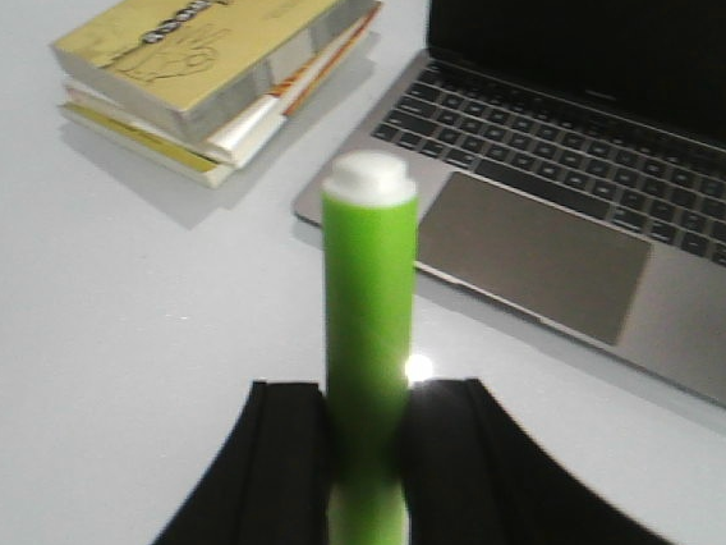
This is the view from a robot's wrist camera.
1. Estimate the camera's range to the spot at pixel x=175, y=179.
roughly 457 mm
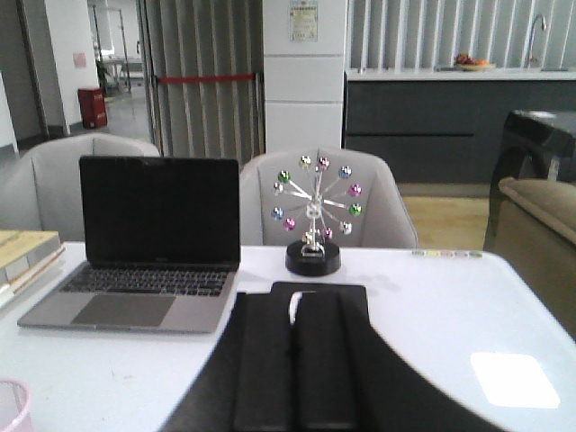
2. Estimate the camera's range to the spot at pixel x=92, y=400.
roughly 539 mm
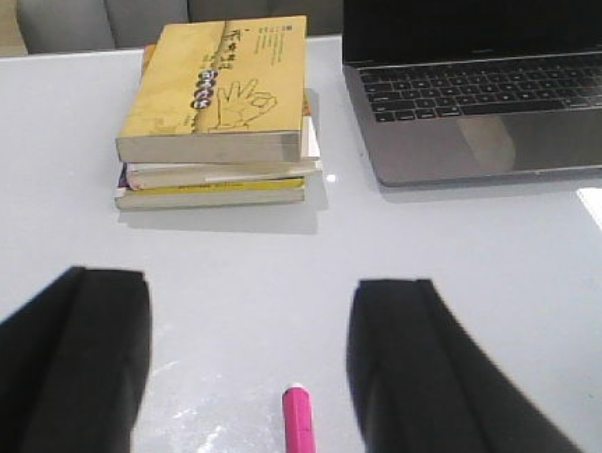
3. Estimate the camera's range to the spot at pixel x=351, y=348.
roughly 117 mm
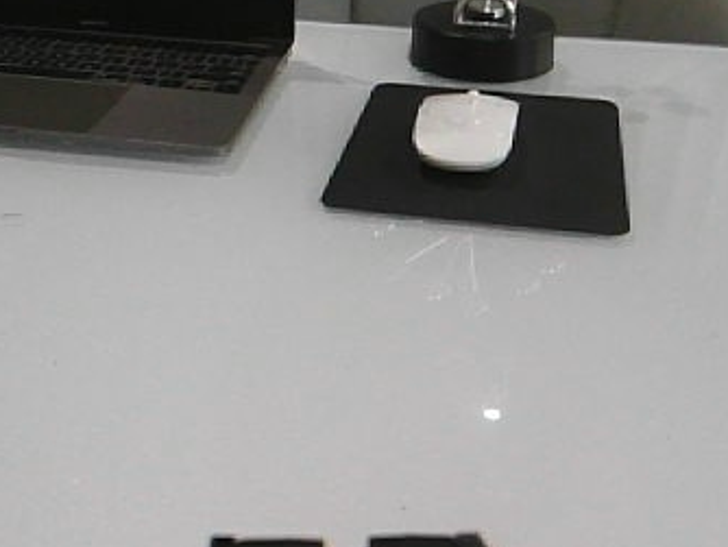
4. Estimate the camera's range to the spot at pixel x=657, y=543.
roughly 358 mm
